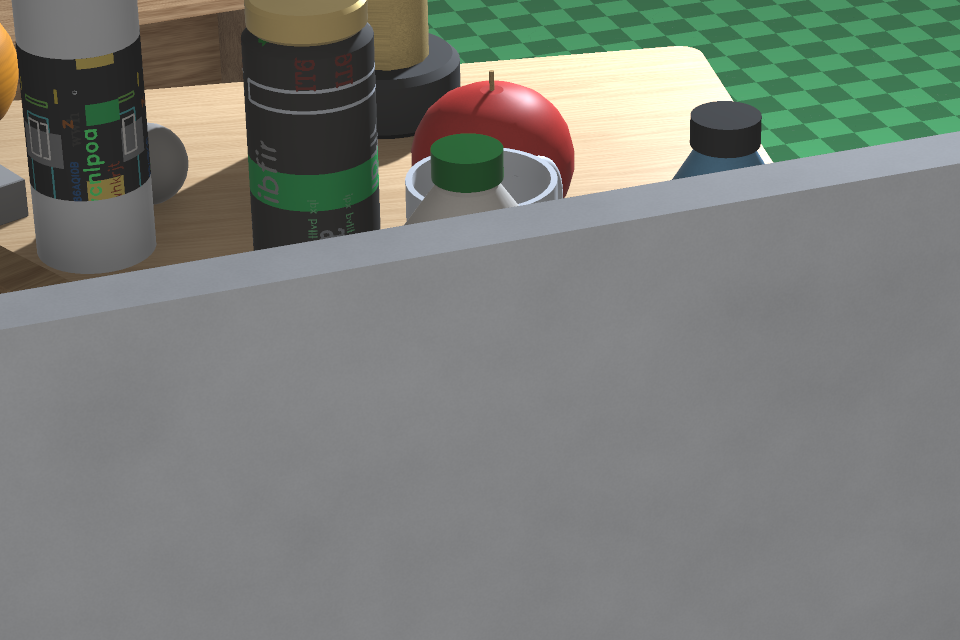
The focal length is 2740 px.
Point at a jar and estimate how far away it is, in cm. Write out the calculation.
Location: (310, 120)
Endpoints: (246, 125), (376, 119)
Apparent size = √((376 - 246)² + (125 - 119)²) = 130 px
Physical size ≈ 6.1 cm
Depth = focal length × physical size / apparent size = 2740 × 6.1 / 130 = 128.6 cm
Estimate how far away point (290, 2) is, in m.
1.261
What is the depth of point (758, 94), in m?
3.093
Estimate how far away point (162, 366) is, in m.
0.734
